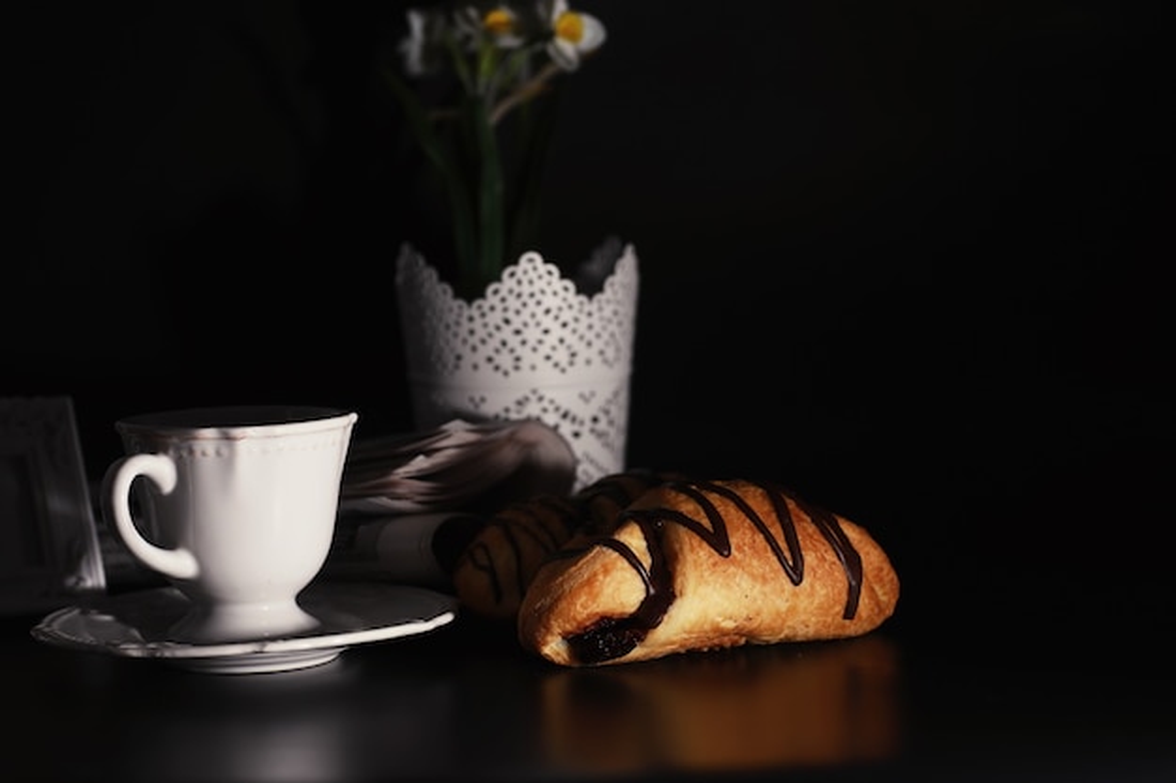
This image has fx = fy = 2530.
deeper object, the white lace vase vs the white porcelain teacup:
white lace vase
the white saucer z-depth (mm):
869
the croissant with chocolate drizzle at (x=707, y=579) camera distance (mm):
883
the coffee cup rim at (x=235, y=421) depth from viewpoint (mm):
926
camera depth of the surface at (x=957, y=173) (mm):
1246
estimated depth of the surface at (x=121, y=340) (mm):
1197
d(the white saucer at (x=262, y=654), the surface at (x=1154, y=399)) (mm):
525
